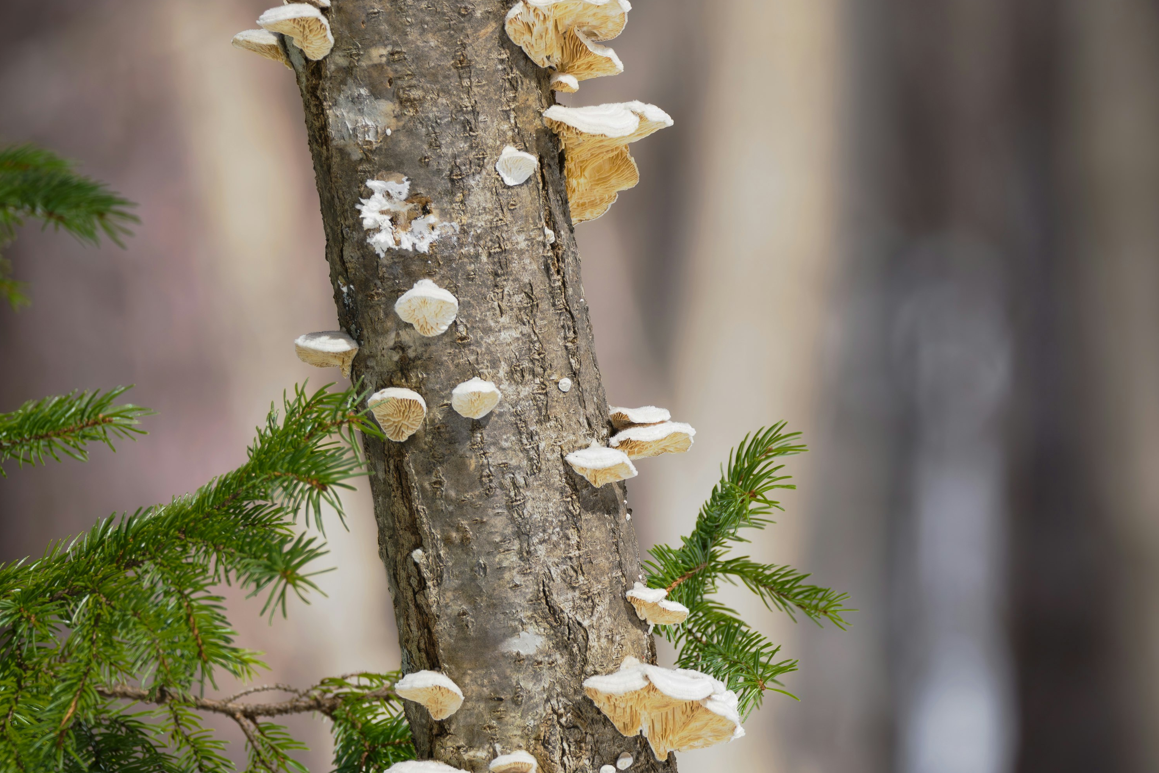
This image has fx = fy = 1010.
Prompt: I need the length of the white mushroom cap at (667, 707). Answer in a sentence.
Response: The overall length of the white mushroom cap at (667, 707) works out to 0.046 m.

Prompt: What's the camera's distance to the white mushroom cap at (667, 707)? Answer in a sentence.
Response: The range from the camera to the white mushroom cap at (667, 707) is 0.288 m.

